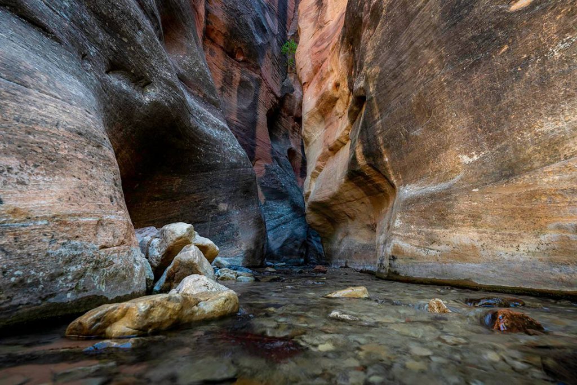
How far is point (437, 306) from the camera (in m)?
2.469
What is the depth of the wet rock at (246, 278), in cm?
507.4
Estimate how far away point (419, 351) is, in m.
1.560
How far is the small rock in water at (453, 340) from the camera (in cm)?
172.9
